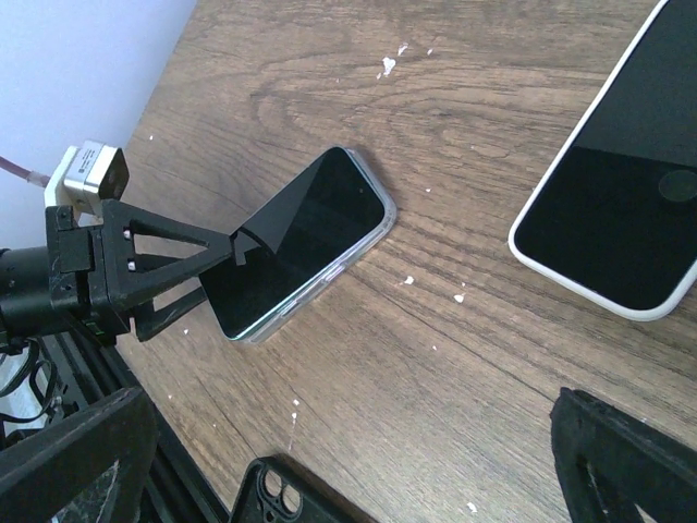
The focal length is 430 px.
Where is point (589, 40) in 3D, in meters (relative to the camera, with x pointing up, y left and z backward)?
(0.119, -0.132, -0.228)

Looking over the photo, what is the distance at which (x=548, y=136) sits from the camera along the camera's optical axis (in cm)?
22.7

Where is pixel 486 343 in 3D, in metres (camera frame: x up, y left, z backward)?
(-0.042, -0.072, -0.218)

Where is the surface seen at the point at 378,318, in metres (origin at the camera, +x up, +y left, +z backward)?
(-0.035, -0.019, -0.258)

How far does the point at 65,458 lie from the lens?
0.066 meters

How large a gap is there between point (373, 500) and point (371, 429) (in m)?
0.037

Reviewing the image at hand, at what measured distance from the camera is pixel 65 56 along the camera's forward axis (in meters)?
0.506

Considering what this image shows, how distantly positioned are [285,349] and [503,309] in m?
0.149

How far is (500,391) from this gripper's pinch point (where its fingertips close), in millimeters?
139

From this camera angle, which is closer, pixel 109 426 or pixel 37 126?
pixel 109 426

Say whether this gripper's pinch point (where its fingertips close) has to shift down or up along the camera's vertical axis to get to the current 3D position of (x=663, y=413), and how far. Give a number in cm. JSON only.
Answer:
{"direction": "down", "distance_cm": 2.7}

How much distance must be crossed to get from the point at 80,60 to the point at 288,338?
1.545ft

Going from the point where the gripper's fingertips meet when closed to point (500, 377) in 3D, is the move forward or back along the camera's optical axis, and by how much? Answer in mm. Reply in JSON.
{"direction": "forward", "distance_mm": 115}

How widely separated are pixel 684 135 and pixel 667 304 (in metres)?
0.074

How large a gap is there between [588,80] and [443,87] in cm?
8.5

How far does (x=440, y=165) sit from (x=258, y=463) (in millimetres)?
219

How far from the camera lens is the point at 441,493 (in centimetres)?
21.2

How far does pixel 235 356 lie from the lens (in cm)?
32.1

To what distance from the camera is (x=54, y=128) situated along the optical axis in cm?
52.6

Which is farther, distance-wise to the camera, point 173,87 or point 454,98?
point 173,87

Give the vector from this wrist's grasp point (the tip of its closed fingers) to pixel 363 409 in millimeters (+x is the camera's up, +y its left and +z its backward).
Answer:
(-52, -8, -154)

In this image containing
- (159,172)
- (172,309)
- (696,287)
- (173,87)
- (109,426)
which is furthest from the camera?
(173,87)

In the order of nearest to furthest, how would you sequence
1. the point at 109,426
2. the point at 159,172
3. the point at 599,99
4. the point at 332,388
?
the point at 109,426 < the point at 599,99 < the point at 332,388 < the point at 159,172

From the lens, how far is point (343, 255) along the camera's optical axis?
0.892 ft

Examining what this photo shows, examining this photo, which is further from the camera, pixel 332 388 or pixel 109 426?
pixel 332 388

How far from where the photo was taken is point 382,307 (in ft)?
0.850

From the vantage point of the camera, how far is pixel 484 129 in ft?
0.822
